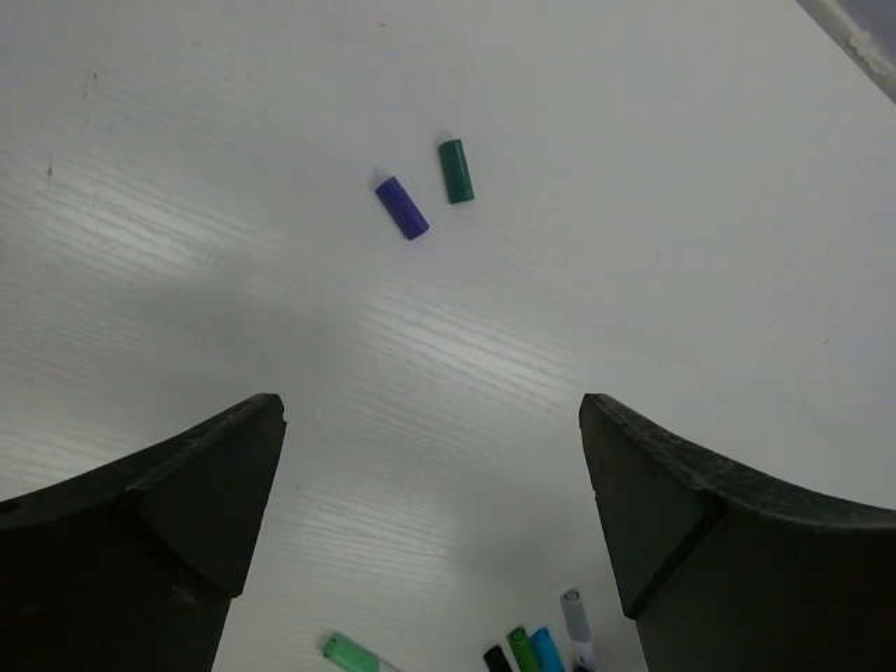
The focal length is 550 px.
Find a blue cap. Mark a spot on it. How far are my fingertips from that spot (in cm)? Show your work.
Where the fingertips would meet: at (430, 403), depth ≈ 14.9 cm
Blue cap: at (394, 196), depth ≈ 26.2 cm
Ahead = object depth - fingertip depth = 26.2 - 14.9 = 11.3 cm
Right of the fingertips ≈ -2.2 cm
Down from the fingertips ≈ -8.7 cm
Straight-line distance = sqrt(ahead^2 + right^2 + down^2) = sqrt(11.3^2 + (-2.2)^2 + (-8.7)^2) = 14.4 cm
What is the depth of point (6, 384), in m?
0.21
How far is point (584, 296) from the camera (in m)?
0.32
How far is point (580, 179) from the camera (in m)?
0.31
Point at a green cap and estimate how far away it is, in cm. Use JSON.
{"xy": [340, 651], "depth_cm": 27.5}
